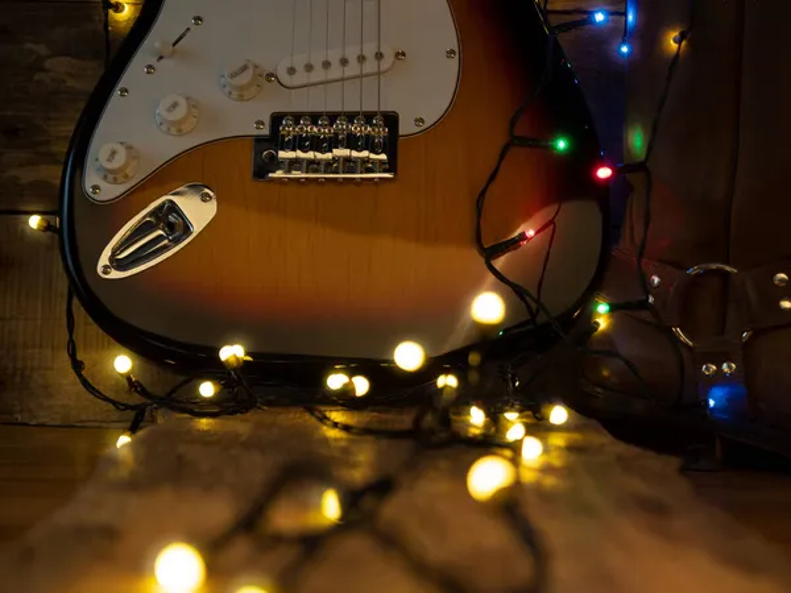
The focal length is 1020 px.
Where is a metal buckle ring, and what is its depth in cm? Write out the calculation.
Position in the image: (698, 273)
Endpoints: (694, 347), (716, 264)
Apparent size = √((716 − 694)² + (347 − 264)²) = 86 px
Physical size ≈ 4.8 cm
Depth = focal length × physical size / apparent size = 1020 × 4.8 / 86 = 56.9 cm
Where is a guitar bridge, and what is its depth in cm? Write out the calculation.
Position in the image: (328, 146)
Endpoints: (253, 152), (397, 142)
Apparent size = √((397 − 253)² + (152 − 142)²) = 144 px
Physical size ≈ 8.4 cm
Depth = focal length × physical size / apparent size = 1020 × 8.4 / 144 = 59.5 cm
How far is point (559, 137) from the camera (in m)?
0.60
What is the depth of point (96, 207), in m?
0.61
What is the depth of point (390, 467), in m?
0.59
